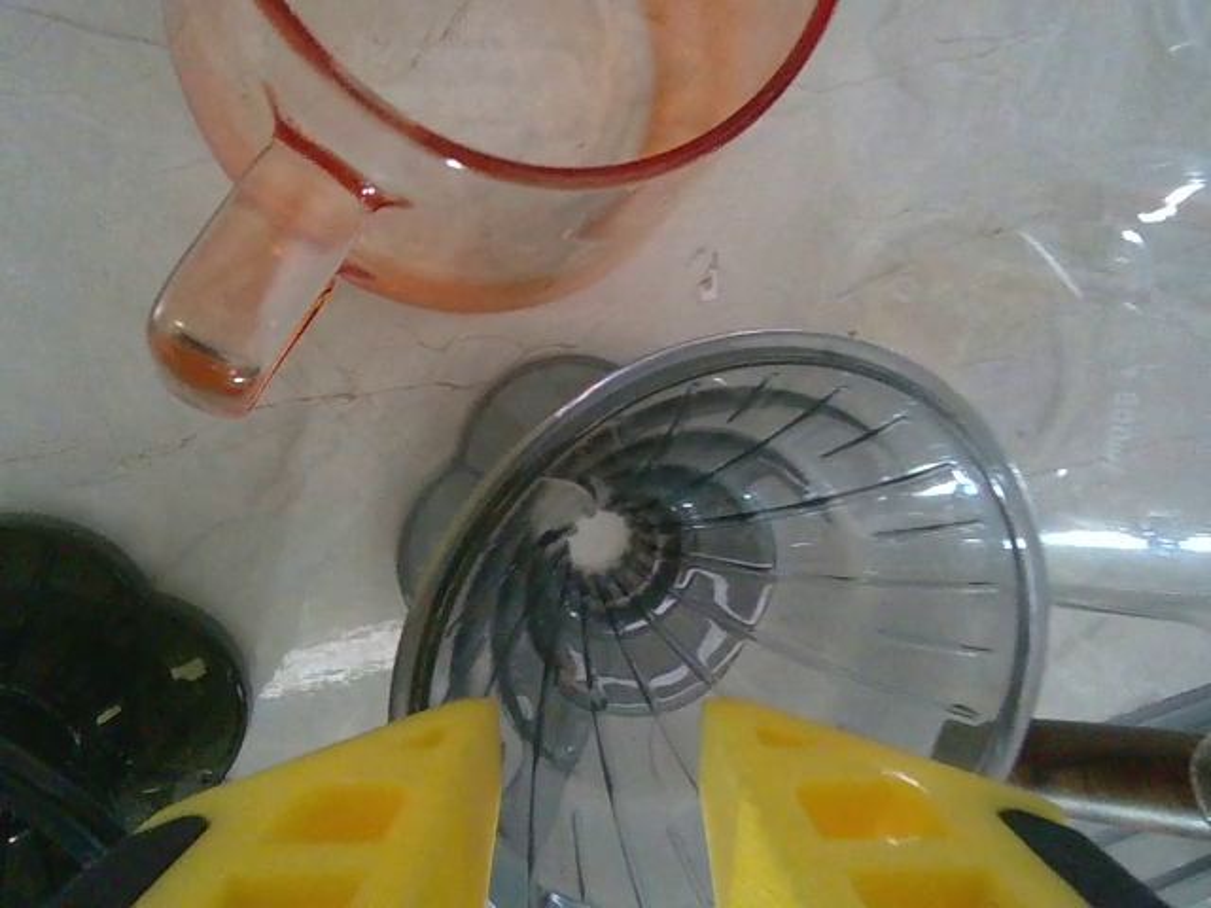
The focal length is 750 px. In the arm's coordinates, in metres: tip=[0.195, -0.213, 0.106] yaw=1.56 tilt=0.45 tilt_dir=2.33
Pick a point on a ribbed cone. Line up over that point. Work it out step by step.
Ribbed cone: pixel (719, 568)
Where the gripper would land: (475, 553)
Gap right in the image ≈ 0.054 m
Gap up in the image ≈ -0.004 m
Image right, in the arm's axes = (cos(yaw), sin(yaw)) = (cos(1.56), sin(1.56)) = (0.011, 1.000)
Image up, in the arm's axes = (-sin(yaw), cos(yaw)) = (-1.000, 0.011)
Move = gap right × image right + gap up × image up = 0.054 × (0.011, 1.000) + (-0.004) × (-1.000, 0.011) = (0.005, 0.054) m
Target = tip + move = (0.195, -0.213) + (0.005, 0.054) = (0.200, -0.159) m
Length of the move = √(0.005² + 0.054²) = 0.054 m
Lined up to begin with (within 0.02 m)? 0.054 ≥ 0.02, so no
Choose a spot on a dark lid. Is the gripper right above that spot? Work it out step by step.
Dark lid: pixel (95, 663)
Where the gripper would land: (475, 553)
Gap right in the image ≈ -0.079 m
Gap up in the image ≈ -0.014 m
Image right, in the arm's axes = (cos(yaw), sin(yaw)) = (cos(1.56), sin(1.56)) = (0.011, 1.000)
Image up, in the arm's axes = (-sin(yaw), cos(yaw)) = (-1.000, 0.011)
Move = gap right × image right + gap up × image up = -0.079 × (0.011, 1.000) + (-0.014) × (-1.000, 0.011) = (0.013, -0.079) m
Target = tip + move = (0.195, -0.213) + (0.013, -0.079) = (0.208, -0.292) m
Length of the move = √(0.013² + (-0.079)²) = 0.080 m
Lined up (within 0.02 m)? 0.080 ≥ 0.02, so no
